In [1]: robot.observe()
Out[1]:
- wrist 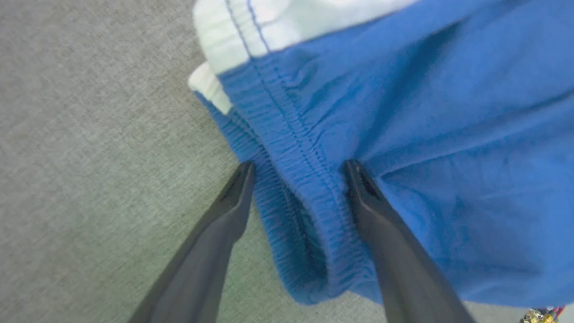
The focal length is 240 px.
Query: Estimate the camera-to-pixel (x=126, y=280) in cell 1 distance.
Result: about 10.2 centimeters
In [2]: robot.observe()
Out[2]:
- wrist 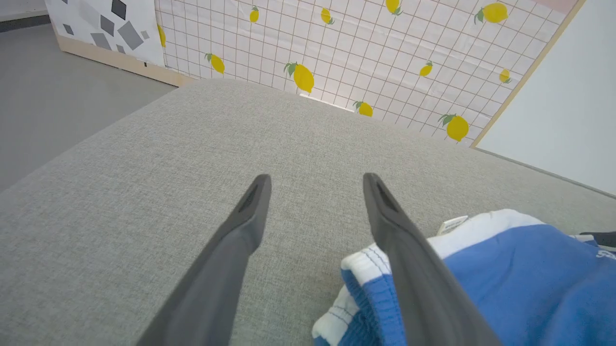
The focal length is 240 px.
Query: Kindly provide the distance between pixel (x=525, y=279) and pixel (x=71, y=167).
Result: about 37.6 centimeters
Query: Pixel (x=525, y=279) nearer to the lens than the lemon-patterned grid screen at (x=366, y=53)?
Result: yep
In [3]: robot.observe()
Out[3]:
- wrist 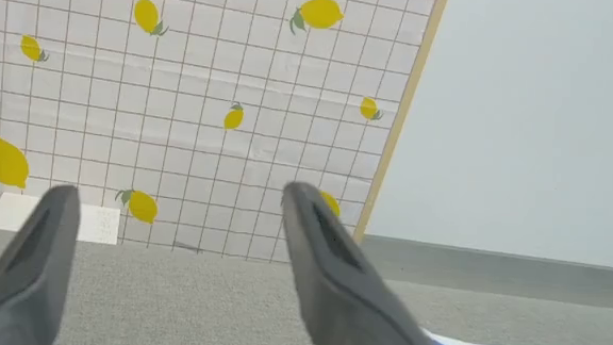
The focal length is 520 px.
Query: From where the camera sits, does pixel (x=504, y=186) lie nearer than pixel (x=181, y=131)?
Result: nope
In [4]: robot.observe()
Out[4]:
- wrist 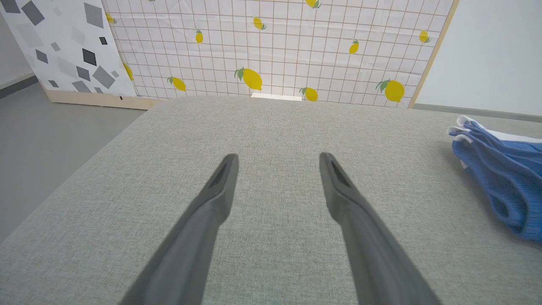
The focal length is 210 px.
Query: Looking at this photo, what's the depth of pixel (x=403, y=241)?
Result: about 16.9 centimeters
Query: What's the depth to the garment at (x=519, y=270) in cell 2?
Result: about 16.4 centimeters
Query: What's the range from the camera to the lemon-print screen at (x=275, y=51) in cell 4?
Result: about 79.5 centimeters
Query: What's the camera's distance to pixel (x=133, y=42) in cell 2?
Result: about 91.5 centimeters
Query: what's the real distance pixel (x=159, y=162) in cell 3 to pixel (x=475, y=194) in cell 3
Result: about 77.1 centimeters
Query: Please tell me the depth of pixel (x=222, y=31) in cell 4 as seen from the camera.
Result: about 77.0 centimeters
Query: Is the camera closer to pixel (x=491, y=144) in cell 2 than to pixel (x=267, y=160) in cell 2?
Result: nope
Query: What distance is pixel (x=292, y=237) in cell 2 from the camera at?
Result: about 17.7 centimeters
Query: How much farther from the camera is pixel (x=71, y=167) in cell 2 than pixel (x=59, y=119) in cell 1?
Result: 10.9 centimeters
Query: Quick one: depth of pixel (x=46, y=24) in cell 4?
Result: about 81.2 centimeters
